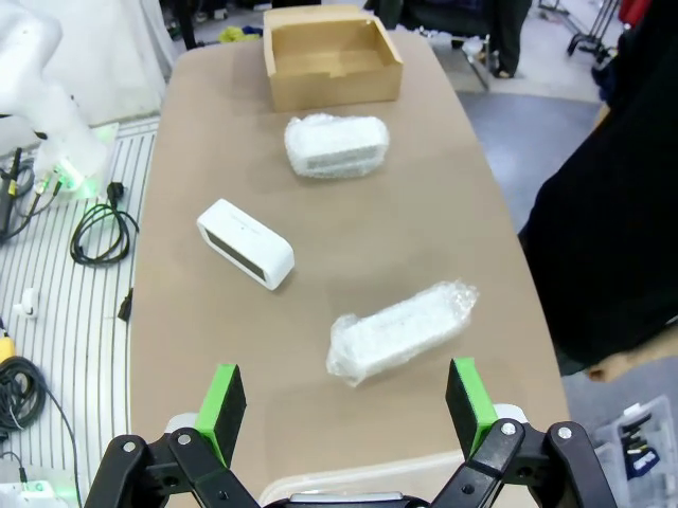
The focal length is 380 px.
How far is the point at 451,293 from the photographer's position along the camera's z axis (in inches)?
17.34

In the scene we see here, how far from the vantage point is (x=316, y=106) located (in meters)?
0.686

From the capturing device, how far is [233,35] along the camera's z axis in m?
1.823

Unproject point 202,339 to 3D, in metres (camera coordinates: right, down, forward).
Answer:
(-0.183, 0.103, 0.492)

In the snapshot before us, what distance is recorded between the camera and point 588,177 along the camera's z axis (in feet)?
1.700

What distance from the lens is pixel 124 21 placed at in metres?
1.297

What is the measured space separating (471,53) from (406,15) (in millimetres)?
604

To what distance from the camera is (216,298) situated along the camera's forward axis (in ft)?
1.698

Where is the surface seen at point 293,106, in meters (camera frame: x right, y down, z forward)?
(-0.084, -0.290, 0.677)

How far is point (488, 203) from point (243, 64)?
590 millimetres

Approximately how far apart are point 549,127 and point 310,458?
2318 mm

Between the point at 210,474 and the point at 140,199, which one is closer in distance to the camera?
the point at 210,474

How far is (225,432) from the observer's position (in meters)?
0.121

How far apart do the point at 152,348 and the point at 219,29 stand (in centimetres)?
257.7

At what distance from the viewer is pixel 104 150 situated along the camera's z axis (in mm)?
780

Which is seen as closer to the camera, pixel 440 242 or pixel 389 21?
pixel 440 242

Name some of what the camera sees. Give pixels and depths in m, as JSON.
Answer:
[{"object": "bare clock", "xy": [245, 241], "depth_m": 0.478}]

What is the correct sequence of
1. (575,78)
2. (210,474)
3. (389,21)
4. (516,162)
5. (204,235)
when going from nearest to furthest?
(210,474) < (204,235) < (516,162) < (389,21) < (575,78)
